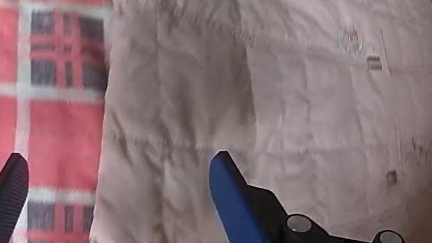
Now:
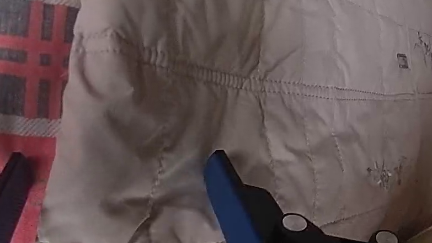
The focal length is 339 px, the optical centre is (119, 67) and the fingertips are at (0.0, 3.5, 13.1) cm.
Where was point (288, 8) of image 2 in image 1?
[272, 179]
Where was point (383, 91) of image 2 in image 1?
[368, 215]
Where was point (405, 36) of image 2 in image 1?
[396, 151]
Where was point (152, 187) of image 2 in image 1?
out of view
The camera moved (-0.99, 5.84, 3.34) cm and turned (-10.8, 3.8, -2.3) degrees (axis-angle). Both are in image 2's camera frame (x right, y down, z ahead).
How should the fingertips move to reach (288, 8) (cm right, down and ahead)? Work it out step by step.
In image 1: (272, 179)
Lens distortion: too large to triangulate
Depth ≈ 14.3 cm
Right of the camera ≈ 7.9 cm
Down from the camera ≈ -2.8 cm
From the fingertips = (right, down, depth) − fingertips = (7.9, -2.8, 14.3) − (0.0, 3.5, 13.1) = (7.9, -6.3, 1.2) cm
Is that point where the fingertips would close? no
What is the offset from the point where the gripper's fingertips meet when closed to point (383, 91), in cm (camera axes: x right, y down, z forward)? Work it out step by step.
In image 1: (368, 215)
Lens distortion: too large to triangulate
Depth ≈ 16.2 cm
Right of the camera ≈ 16.4 cm
Down from the camera ≈ 1.5 cm
From the fingertips = (right, down, depth) − fingertips = (16.4, 1.5, 16.2) − (0.0, 3.5, 13.1) = (16.4, -2.0, 3.1) cm
Is that point where the fingertips would close? no
